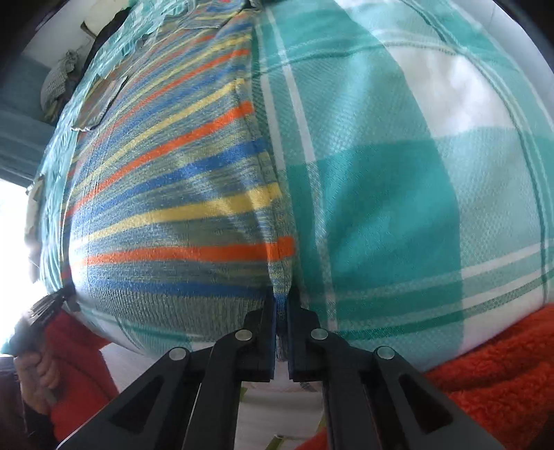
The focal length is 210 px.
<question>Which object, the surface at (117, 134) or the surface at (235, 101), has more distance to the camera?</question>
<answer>The surface at (117, 134).</answer>
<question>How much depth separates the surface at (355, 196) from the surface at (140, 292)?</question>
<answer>0.030 metres.</answer>
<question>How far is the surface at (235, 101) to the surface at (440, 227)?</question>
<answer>0.138 metres.</answer>
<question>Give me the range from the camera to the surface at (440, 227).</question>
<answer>0.080 metres.</answer>
